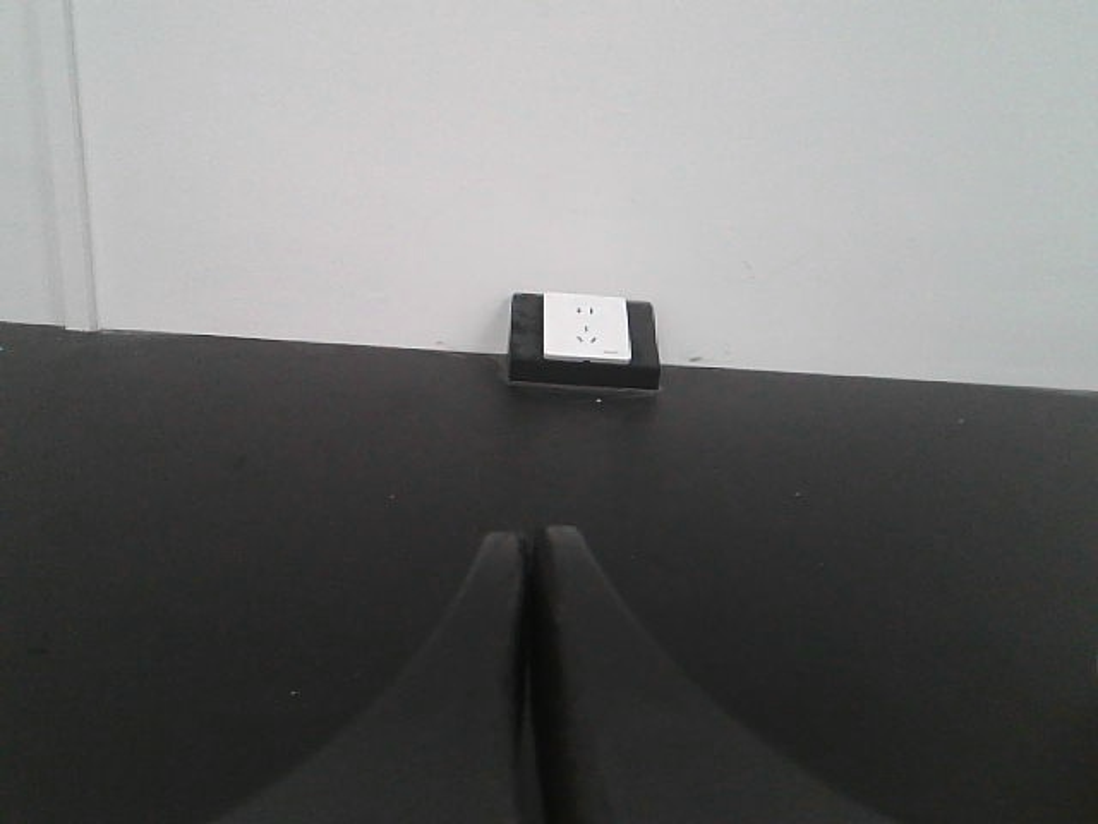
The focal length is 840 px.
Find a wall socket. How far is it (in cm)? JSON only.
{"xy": [585, 327], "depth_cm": 83.6}
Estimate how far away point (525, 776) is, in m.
0.339
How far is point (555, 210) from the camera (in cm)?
85.3
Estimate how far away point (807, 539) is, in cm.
56.2
